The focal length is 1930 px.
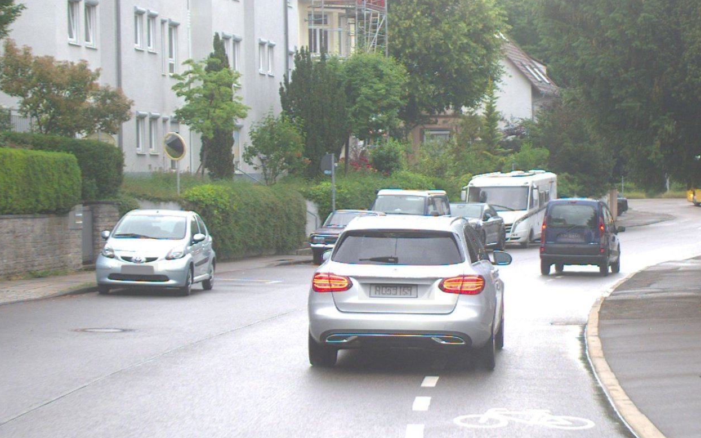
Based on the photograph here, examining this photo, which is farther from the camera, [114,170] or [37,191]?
[114,170]

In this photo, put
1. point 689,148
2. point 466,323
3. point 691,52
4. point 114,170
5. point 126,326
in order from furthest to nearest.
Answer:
point 114,170, point 689,148, point 691,52, point 126,326, point 466,323

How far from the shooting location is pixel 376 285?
55.7ft

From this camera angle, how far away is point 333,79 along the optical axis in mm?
62863

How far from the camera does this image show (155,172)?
48.1m

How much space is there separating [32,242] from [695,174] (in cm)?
1231

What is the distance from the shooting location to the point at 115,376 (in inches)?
656

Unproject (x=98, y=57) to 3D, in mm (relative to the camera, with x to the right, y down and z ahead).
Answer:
(-5573, -3552, 42745)

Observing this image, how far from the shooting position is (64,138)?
41.9 meters

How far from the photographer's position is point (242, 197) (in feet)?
161

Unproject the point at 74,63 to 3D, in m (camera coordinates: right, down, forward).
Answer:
(-6.17, -3.46, 43.11)

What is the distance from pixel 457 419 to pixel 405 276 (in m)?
3.20

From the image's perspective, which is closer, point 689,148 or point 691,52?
point 691,52

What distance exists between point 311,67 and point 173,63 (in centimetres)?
955

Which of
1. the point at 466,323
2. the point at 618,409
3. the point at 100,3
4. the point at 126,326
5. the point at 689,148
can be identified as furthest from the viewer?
the point at 100,3

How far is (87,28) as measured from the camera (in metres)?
48.8

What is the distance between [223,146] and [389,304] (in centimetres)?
3416

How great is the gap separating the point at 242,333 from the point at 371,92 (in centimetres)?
4199

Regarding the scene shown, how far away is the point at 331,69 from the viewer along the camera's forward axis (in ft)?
206

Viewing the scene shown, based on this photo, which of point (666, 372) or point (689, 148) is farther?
point (689, 148)

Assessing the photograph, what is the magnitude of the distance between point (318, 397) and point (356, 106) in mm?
47807

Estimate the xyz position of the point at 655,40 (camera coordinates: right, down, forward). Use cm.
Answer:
(468, -273, 2970)

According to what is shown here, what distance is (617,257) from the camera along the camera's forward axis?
45079 millimetres
